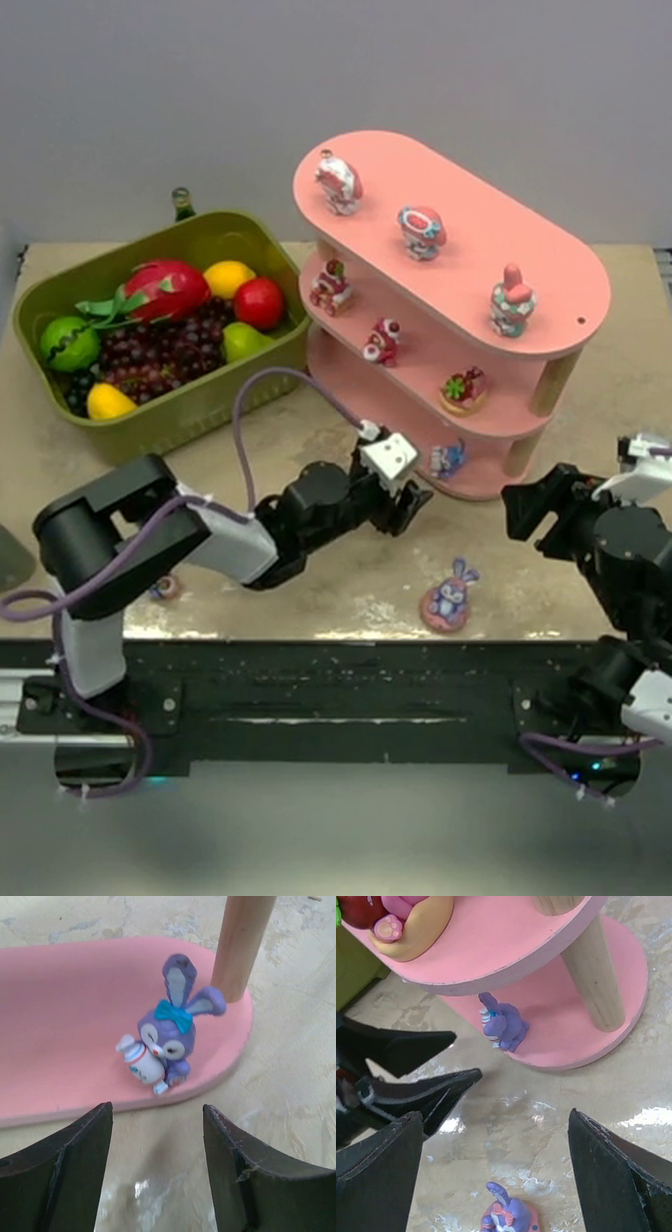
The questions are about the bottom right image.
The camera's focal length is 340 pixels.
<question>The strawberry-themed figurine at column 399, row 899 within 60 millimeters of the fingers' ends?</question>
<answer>no</answer>
